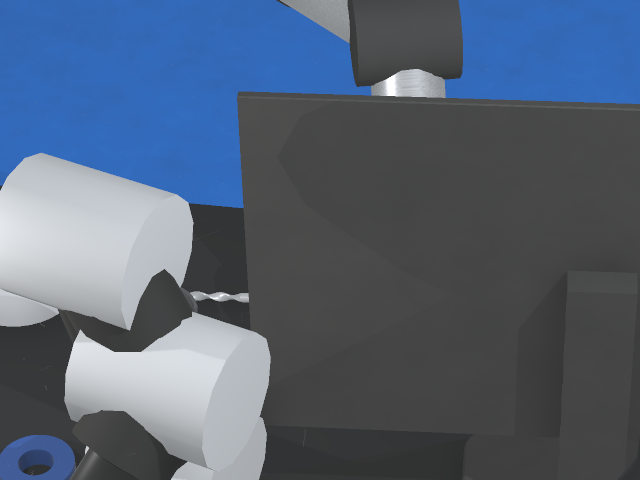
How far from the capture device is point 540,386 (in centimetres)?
215.9

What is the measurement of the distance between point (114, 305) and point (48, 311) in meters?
0.605

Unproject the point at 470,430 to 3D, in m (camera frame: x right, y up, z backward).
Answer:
(0.127, -0.161, -2.199)

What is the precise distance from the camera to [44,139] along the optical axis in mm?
3939

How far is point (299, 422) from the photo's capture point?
87.02 inches

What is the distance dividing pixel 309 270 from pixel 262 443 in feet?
0.590

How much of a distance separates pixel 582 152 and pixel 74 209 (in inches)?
15.70

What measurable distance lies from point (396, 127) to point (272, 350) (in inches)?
10.30

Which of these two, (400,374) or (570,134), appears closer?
(570,134)

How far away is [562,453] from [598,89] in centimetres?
188.6

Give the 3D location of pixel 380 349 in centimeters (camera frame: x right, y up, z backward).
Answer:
(5.0, -9.0, -214.7)

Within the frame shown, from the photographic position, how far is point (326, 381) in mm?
2176

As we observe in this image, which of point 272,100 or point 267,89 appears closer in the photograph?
point 272,100

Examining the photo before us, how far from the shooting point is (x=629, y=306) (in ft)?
6.748

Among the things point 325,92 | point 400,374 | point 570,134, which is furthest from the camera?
point 325,92

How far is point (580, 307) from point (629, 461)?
27.1 cm

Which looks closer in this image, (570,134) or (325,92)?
(570,134)

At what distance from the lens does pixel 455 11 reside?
7.210 feet

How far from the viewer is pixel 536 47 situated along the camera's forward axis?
4.083 meters

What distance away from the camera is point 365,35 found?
219.1 centimetres

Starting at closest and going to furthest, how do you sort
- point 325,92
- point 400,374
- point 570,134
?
point 570,134
point 400,374
point 325,92

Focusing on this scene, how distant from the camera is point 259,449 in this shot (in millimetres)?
2190

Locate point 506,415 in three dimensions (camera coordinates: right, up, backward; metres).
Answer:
(0.156, -0.147, -2.184)
